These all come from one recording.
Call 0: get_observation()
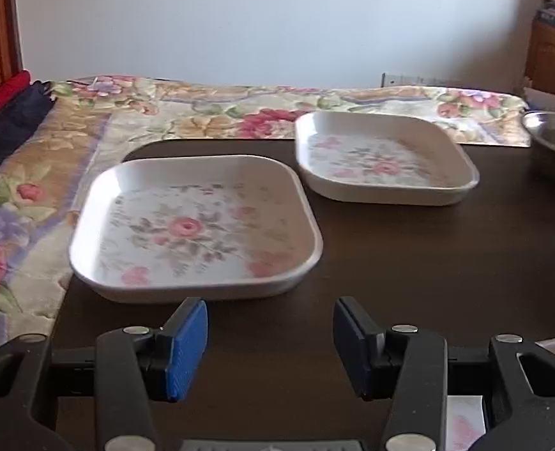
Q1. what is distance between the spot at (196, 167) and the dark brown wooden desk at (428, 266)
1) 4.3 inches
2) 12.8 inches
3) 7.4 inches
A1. 3)

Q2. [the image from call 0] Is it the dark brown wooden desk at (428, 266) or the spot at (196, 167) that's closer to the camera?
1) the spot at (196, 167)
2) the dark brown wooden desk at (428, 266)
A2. 2)

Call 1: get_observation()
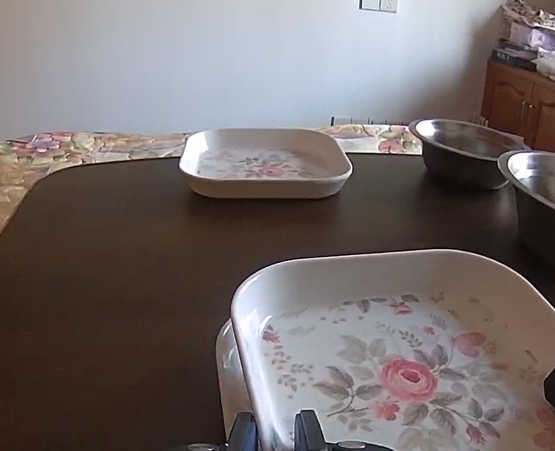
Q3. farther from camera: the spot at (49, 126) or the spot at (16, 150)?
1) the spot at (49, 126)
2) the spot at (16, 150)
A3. 1)

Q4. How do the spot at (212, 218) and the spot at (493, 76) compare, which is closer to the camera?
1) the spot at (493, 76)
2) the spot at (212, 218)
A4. 2)

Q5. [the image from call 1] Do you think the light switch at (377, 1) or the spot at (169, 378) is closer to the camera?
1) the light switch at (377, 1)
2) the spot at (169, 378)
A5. 2)

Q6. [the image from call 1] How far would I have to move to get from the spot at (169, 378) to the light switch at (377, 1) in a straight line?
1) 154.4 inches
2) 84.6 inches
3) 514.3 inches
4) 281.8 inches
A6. 2)

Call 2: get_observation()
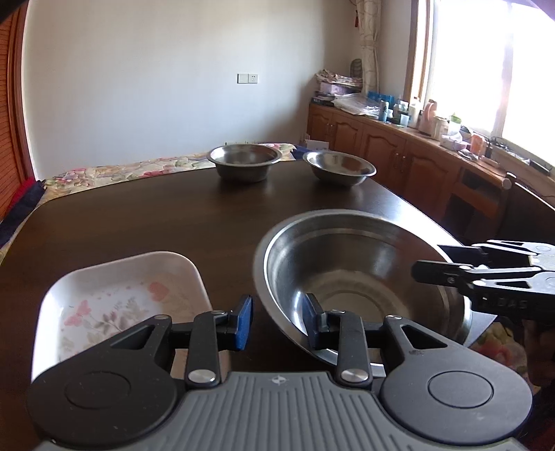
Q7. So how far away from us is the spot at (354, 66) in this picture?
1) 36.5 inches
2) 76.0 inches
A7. 2)

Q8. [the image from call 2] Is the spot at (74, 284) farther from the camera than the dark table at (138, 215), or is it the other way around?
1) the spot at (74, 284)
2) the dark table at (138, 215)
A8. 2)

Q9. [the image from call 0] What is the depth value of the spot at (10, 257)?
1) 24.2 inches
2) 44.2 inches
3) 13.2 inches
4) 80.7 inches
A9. 1)

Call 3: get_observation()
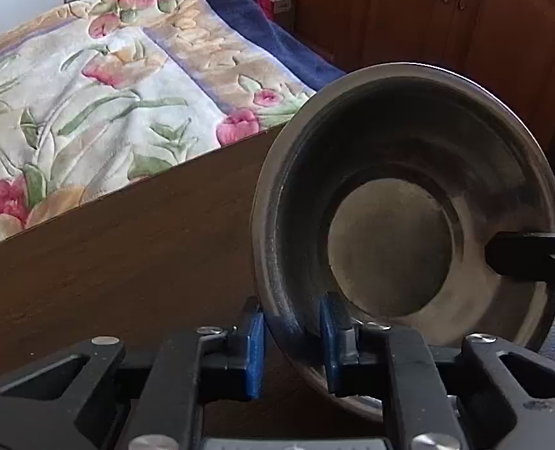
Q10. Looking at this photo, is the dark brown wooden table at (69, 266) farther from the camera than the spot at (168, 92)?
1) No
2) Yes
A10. 1)

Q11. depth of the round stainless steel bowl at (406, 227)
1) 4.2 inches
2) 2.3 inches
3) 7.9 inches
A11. 3)

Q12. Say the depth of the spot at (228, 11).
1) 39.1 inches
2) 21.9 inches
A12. 1)

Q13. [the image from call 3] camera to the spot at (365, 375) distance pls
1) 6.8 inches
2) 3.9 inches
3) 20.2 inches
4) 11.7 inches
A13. 2)

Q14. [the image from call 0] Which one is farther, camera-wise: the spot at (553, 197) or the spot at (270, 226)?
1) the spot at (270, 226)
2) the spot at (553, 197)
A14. 2)

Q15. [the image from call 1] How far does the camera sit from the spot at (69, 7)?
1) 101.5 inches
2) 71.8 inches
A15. 2)

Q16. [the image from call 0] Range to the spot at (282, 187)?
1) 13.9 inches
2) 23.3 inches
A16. 1)

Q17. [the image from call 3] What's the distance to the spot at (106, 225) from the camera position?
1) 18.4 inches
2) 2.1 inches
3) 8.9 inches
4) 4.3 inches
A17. 3)

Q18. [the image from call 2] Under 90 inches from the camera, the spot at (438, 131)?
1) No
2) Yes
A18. 2)

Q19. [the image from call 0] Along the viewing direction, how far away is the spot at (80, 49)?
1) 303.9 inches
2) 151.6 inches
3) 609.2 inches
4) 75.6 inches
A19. 4)

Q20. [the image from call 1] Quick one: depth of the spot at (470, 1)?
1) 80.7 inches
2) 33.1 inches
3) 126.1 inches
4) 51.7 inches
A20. 1)

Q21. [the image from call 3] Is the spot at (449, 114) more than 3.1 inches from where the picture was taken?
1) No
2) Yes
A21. 2)

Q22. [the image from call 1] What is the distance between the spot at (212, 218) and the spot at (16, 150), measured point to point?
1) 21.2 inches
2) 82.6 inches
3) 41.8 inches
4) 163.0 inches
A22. 3)

